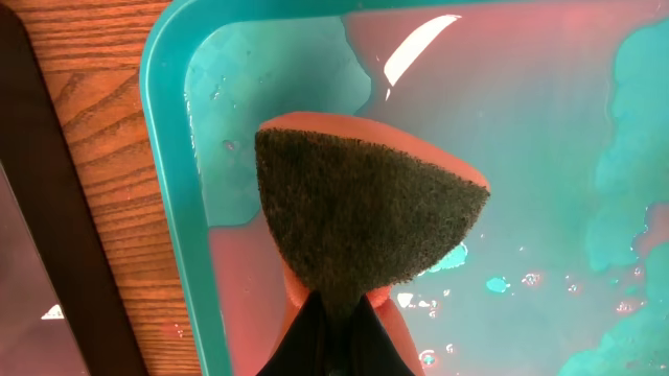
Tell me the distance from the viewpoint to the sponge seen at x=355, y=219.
About 8.2 centimetres
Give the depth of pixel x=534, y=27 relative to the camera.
About 15.5 centimetres
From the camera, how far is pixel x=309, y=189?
About 8.4 centimetres
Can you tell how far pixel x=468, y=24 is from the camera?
About 15.6 centimetres
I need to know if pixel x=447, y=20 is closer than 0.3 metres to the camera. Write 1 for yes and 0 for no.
1
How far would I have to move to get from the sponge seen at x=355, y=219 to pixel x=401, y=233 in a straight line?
About 1.2 centimetres
